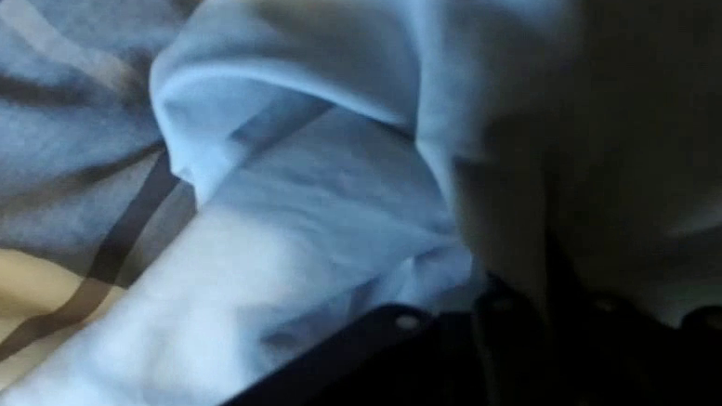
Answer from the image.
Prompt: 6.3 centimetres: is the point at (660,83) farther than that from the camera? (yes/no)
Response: yes

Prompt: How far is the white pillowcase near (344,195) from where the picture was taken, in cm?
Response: The camera is 15.5 centimetres from the white pillowcase near (344,195).

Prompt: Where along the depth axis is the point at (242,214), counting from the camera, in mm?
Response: The point at (242,214) sits about 161 millimetres away.

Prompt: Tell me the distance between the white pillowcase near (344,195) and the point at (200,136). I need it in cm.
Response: They're about 4.5 centimetres apart.

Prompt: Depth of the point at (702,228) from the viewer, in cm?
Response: 15.7 centimetres from the camera.

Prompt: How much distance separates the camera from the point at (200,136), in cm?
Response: Around 17.5 centimetres.

